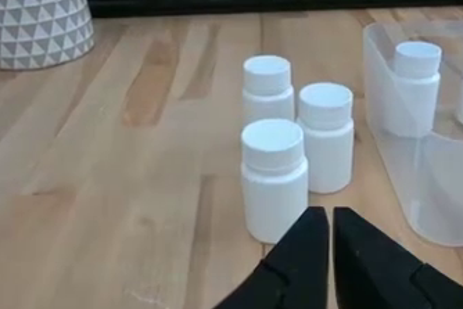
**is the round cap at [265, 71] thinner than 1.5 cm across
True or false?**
False

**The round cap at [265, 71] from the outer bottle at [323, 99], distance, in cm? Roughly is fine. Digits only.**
6

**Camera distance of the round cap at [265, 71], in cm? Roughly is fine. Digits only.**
33

